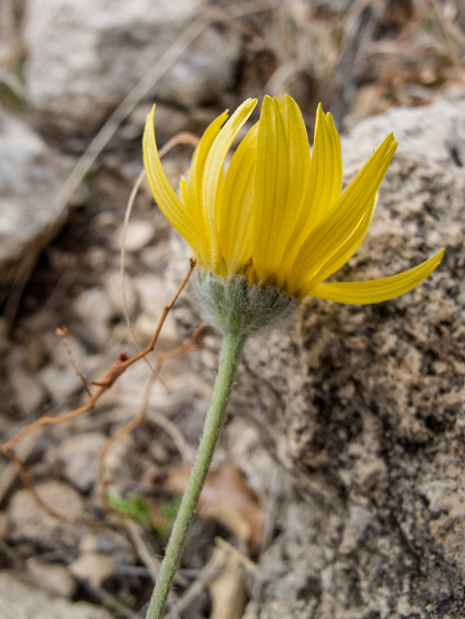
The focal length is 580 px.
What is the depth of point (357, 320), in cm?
9.5
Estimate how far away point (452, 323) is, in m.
0.091
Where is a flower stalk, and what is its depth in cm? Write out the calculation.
Pixel: (199, 468)
Endpoints: (154, 617), (239, 331)
Apparent size = √((239 - 154)² + (617 - 331)²) = 298 px
Actual size ≈ 4.1 cm
Depth = focal length · actual size / apparent size = 580 · 4.1 / 298 = 8.0 cm
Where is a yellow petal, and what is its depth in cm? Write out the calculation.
Pixel: (277, 182)
Endpoints: (265, 279), (287, 97)
Apparent size = √((287 - 265)² + (279 - 97)²) = 183 px
Actual size ≈ 2.4 cm
Depth = focal length · actual size / apparent size = 580 · 2.4 / 183 = 7.6 cm
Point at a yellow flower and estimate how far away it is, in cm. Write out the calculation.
Pixel: (277, 205)
Endpoints: (143, 141), (428, 272)
Apparent size = √((428 - 143)² + (272 - 141)²) = 314 px
Actual size ≈ 4.2 cm
Depth = focal length · actual size / apparent size = 580 · 4.2 / 314 = 7.8 cm
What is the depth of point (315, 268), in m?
0.080
